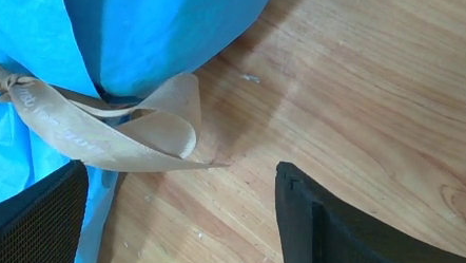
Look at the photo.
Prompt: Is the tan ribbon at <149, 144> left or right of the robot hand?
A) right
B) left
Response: B

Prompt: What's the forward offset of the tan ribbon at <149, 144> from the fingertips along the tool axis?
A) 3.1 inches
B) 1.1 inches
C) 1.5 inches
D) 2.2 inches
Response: C

